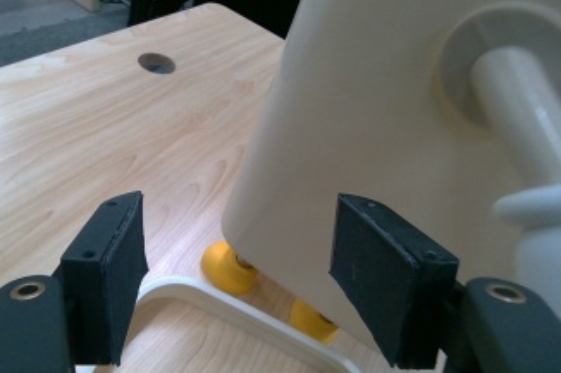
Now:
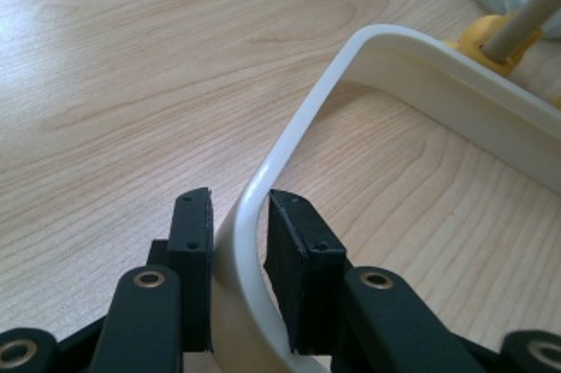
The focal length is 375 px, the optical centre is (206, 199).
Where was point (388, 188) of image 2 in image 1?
out of view
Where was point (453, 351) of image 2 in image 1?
on the gripper
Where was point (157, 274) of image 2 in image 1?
on the gripper
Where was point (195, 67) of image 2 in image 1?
hidden
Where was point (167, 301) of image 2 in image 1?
on the gripper
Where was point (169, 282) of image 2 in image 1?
on the gripper
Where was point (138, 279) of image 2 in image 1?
on the gripper
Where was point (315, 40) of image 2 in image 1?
hidden
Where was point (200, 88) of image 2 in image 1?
hidden
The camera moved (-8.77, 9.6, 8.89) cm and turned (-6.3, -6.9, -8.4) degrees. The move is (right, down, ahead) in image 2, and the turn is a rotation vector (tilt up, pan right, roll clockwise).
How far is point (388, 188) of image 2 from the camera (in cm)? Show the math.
Same point in image 1: out of view, so can't triangulate
Depth ≈ 16.1 cm
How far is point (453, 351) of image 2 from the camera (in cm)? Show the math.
Same point in image 1: it moves with the camera, so can't triangulate
Depth ≈ 5.3 cm
